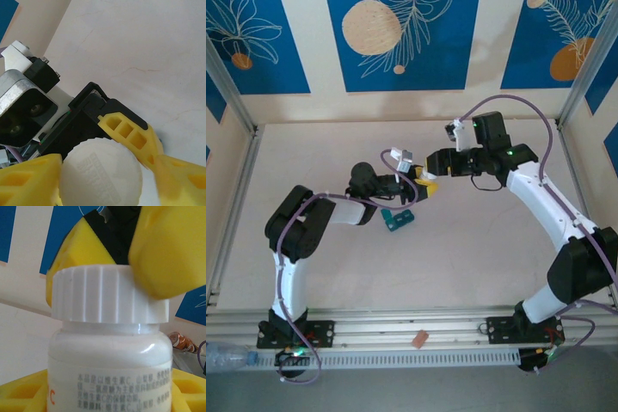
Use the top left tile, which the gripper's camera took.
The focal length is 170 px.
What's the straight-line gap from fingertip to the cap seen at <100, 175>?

1.5 centimetres

